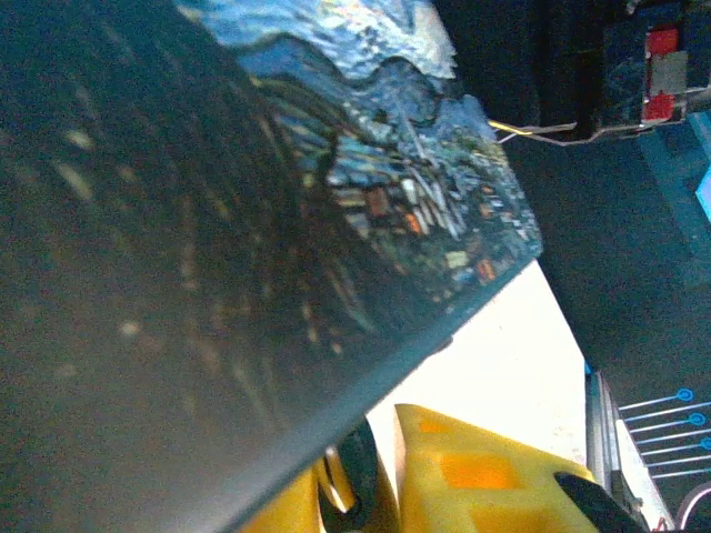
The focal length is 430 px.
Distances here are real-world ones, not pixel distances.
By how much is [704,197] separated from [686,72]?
57.2cm

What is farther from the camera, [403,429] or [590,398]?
[590,398]

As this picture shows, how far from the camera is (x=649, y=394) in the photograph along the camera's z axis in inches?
23.84

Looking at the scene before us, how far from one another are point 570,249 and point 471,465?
62.3cm

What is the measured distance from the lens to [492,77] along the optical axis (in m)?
0.131

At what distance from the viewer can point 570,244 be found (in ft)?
2.027

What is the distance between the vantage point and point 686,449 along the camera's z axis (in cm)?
59.6

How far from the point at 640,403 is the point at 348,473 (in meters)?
0.697

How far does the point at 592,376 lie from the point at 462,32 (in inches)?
24.54

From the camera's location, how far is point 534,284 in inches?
19.94

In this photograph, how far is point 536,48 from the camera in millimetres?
127

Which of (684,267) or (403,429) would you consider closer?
(403,429)

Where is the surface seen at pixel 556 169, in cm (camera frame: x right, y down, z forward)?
(28.4, -13.7, 60.8)

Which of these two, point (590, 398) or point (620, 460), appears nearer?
point (620, 460)

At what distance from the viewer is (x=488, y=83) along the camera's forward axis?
5.21 inches

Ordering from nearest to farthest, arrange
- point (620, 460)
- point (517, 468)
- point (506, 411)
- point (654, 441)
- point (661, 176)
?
point (517, 468)
point (506, 411)
point (620, 460)
point (661, 176)
point (654, 441)

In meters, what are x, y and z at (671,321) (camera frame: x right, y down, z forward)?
(0.427, 0.075, 0.578)

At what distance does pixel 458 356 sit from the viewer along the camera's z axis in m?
0.244

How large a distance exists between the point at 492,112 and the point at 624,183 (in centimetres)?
54.5

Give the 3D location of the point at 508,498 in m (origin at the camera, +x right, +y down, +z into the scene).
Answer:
(0.020, 0.031, 0.057)

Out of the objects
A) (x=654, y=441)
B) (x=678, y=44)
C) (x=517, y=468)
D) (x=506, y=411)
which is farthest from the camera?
(x=654, y=441)

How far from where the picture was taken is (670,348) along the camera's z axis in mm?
584

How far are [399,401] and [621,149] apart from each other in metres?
0.555
